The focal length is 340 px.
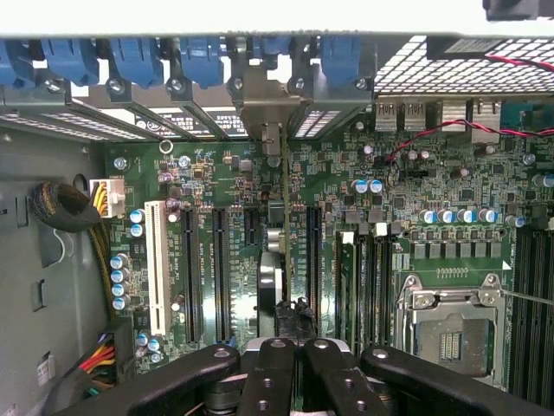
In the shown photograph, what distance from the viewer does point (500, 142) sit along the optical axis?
224mm

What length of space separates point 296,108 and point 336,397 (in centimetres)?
9.4

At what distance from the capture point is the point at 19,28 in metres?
0.071

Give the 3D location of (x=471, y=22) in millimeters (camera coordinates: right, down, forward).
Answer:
(42, -41, 73)

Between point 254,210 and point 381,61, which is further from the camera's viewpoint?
point 254,210

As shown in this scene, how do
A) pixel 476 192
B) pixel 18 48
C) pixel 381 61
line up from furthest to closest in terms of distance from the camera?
pixel 476 192, pixel 381 61, pixel 18 48

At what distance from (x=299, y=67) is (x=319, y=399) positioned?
0.100 meters

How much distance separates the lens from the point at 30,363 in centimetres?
16.2

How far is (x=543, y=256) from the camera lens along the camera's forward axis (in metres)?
0.229

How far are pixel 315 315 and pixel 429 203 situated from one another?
0.107 metres

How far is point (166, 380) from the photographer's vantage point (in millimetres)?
86

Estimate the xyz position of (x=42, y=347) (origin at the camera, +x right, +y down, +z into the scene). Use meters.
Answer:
(-0.118, 0.068, 0.170)

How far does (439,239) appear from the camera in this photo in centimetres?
22.9

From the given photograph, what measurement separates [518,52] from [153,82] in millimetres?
117

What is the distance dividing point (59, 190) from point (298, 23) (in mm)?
151

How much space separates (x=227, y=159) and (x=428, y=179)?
0.133 meters

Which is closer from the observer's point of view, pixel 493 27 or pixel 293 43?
pixel 493 27

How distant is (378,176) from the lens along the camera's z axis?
0.737 feet

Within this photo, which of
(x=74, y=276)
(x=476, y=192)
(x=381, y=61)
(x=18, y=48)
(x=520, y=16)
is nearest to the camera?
(x=520, y=16)

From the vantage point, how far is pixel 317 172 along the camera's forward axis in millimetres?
223

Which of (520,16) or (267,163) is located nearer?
(520,16)

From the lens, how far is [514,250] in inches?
9.09

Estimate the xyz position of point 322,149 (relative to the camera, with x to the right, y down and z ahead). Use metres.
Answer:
(0.030, -0.041, 0.222)
